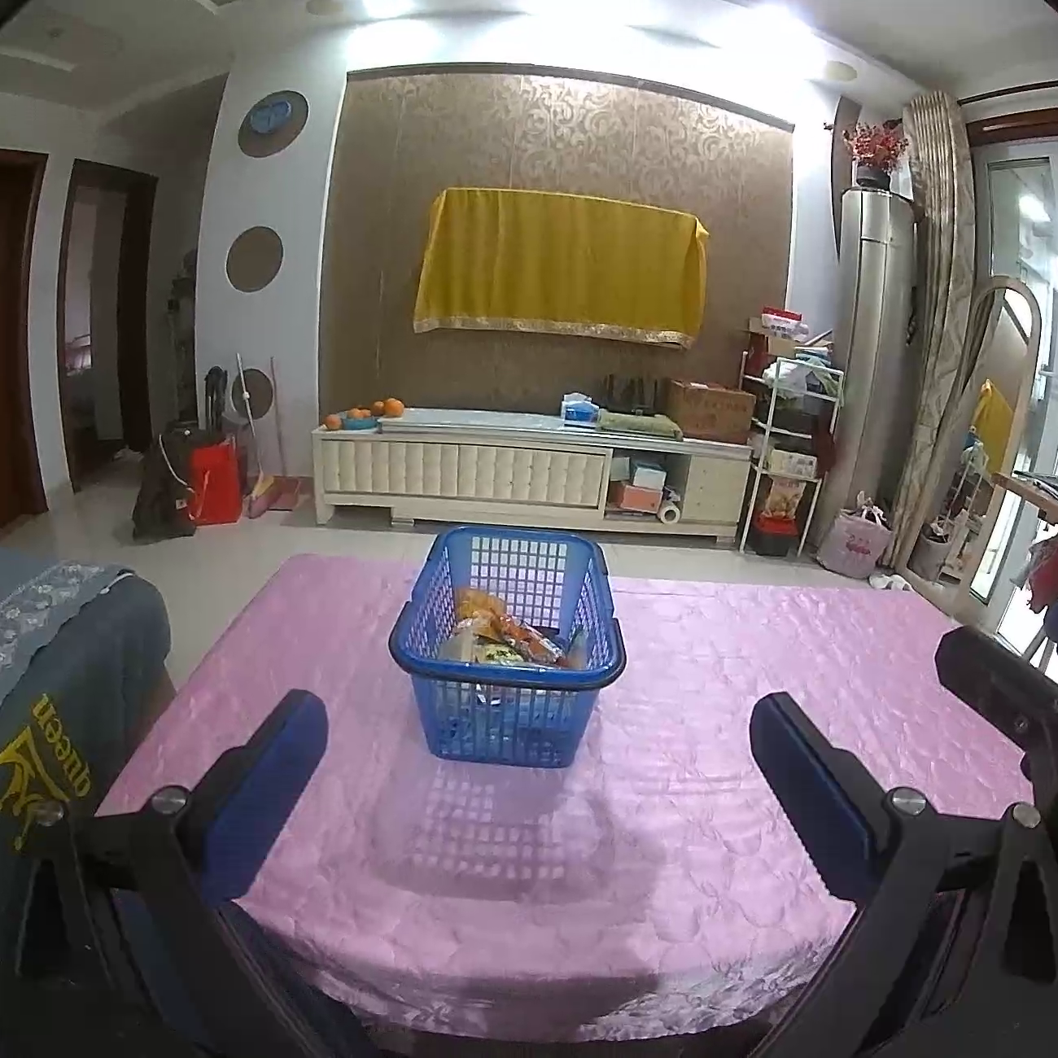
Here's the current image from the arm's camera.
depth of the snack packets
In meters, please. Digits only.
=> 0.489
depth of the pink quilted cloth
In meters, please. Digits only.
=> 0.581
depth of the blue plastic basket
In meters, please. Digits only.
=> 0.349
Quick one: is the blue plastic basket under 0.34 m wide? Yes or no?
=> Yes.
